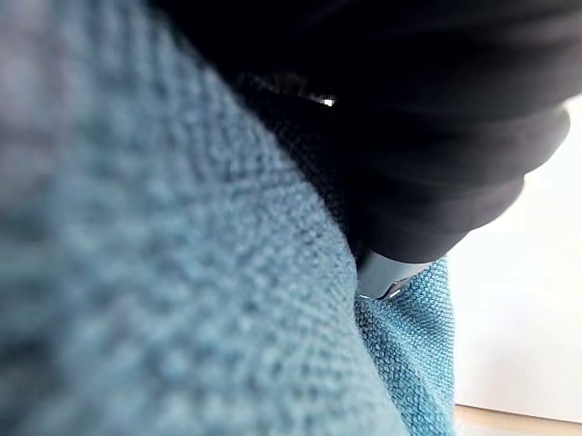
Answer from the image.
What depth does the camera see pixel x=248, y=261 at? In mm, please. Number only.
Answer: 77
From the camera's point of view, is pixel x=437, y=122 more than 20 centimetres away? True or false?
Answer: False.
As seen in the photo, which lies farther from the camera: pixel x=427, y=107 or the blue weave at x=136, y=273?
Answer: pixel x=427, y=107
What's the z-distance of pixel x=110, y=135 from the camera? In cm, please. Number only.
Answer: 6
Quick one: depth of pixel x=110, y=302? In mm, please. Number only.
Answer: 60
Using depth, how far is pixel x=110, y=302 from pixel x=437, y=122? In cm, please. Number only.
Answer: 10
